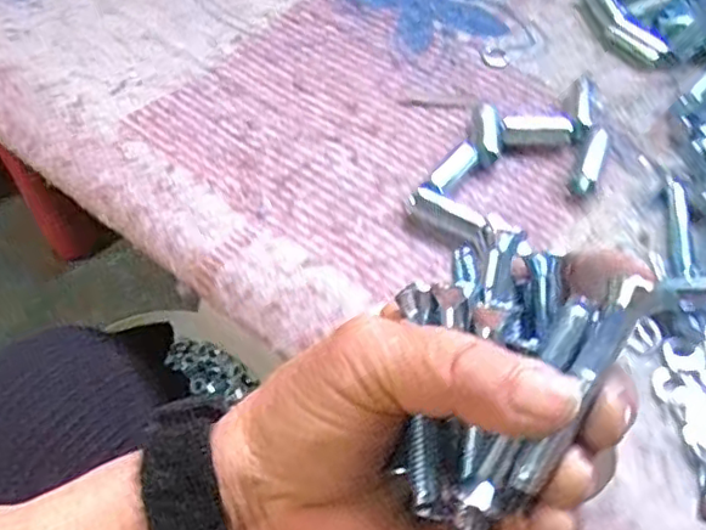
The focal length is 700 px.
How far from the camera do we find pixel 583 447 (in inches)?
6.74

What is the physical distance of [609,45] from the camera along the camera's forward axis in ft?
1.250

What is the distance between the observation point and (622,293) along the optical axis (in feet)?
0.572

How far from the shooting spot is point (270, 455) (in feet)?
0.618

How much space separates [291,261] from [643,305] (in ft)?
0.511

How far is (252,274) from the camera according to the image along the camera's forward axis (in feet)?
0.953

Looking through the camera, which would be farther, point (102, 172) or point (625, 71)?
point (625, 71)

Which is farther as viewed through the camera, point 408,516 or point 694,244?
point 694,244

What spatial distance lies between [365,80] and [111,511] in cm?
25.7

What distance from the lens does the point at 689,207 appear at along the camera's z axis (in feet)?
1.067

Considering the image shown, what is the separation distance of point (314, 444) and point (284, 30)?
0.281 m

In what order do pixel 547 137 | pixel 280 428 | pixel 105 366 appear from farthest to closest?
pixel 547 137 > pixel 105 366 > pixel 280 428

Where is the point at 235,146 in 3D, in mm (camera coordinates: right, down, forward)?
(-59, -59, 344)

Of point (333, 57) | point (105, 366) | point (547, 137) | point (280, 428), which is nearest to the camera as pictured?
point (280, 428)

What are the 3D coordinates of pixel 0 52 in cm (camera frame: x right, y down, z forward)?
(-18.7, -11.3, 36.5)

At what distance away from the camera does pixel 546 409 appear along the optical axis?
0.161m

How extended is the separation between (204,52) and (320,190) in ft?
0.401

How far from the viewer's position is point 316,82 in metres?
0.373

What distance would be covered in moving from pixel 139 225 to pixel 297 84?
0.120m

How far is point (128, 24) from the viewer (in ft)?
1.301

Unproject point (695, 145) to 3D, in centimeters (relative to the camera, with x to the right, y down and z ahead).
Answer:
(16.3, -5.7, 33.7)

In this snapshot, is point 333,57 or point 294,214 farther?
point 333,57

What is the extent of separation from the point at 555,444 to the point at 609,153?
8.64 inches
